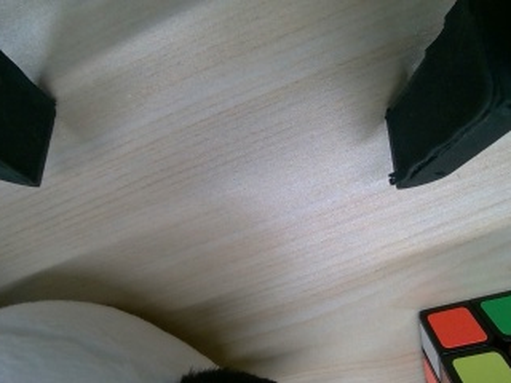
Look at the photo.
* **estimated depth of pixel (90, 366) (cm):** 8
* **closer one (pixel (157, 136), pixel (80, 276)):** pixel (157, 136)
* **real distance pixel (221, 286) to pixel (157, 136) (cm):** 6
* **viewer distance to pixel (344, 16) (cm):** 9
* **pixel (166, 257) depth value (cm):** 12
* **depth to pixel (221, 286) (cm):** 12
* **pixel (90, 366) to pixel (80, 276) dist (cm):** 5
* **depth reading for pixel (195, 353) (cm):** 10
